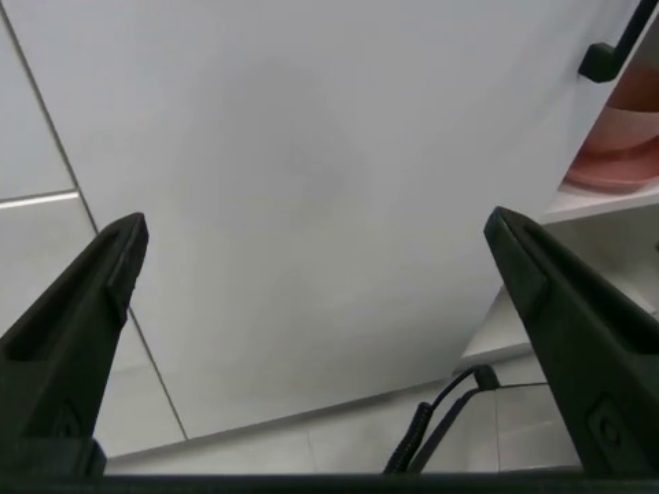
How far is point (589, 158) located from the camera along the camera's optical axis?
50.6cm

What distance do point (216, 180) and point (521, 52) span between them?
0.645 feet

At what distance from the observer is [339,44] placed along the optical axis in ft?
0.761

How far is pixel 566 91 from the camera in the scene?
0.309m

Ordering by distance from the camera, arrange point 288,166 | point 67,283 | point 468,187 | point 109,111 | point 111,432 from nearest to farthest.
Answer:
point 67,283, point 109,111, point 288,166, point 468,187, point 111,432

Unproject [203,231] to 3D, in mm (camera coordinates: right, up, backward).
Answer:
(-86, 10, -296)

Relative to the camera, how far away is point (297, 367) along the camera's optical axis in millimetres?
479

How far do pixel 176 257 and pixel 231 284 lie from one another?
0.177 ft

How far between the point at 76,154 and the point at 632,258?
0.831m

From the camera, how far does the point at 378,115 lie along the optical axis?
272mm

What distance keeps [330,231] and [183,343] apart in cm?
17.1

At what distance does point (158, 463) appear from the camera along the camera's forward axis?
616mm

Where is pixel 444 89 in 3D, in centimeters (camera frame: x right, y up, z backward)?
(6.8, 9.4, -27.4)

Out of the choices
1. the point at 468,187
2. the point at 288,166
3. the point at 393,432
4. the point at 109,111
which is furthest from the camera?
the point at 393,432

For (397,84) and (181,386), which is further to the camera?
(181,386)

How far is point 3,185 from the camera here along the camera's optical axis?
230 millimetres

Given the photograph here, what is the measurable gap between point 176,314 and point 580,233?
751 millimetres

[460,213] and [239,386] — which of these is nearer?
[460,213]

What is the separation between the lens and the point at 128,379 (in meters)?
0.402

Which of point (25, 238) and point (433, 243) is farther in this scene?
point (433, 243)

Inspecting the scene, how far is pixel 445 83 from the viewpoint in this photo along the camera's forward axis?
0.889 feet

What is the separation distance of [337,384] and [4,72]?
46.4cm

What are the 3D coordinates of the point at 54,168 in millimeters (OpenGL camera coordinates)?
(-152, 44, -232)
